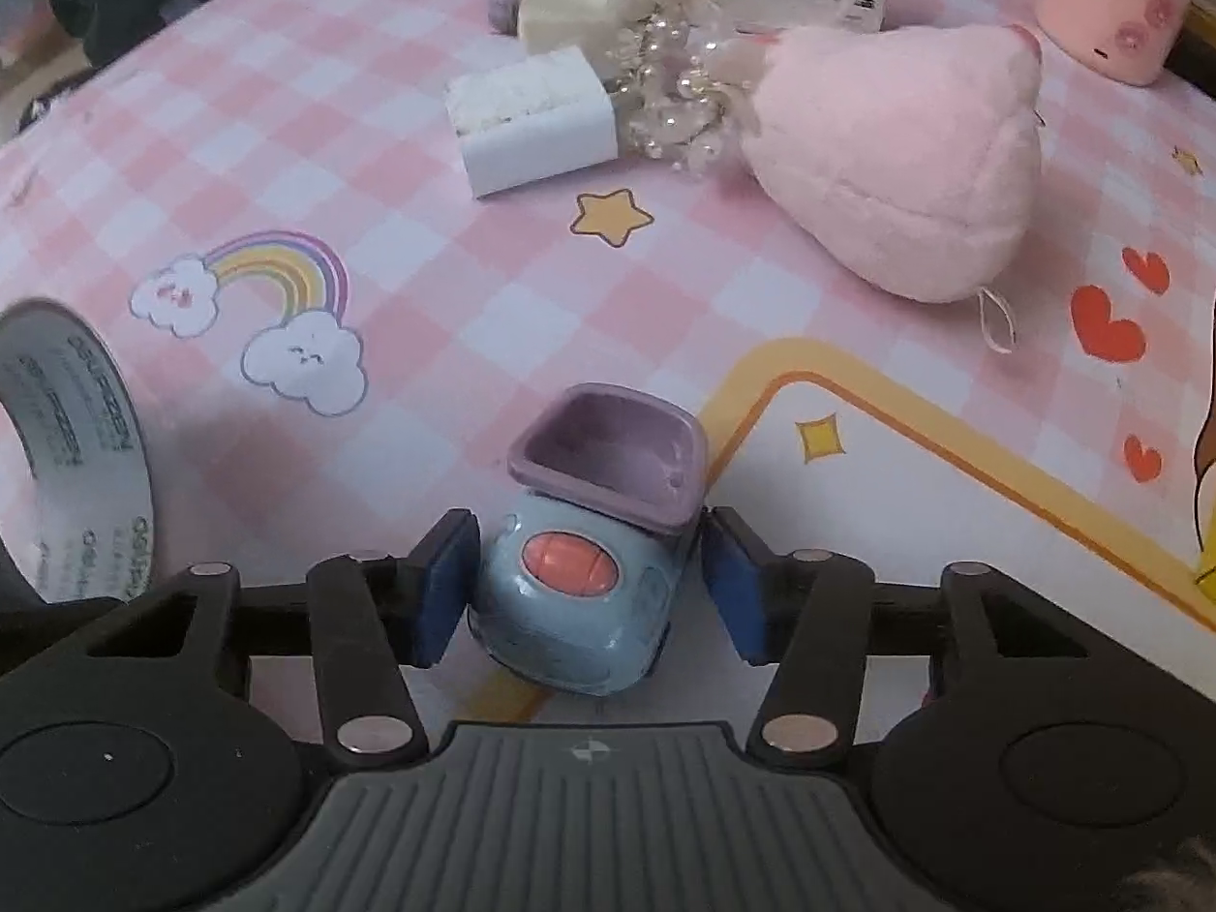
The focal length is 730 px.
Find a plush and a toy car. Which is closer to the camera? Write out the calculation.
Plush: pixel (911, 162), depth ≈ 16.4 cm
Toy car: pixel (581, 568), depth ≈ 12.0 cm
Depths: 12.0 < 16.4
Closer to the camera: toy car
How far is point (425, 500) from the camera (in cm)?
17.8
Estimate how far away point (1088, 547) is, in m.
0.16
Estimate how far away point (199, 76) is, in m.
0.30
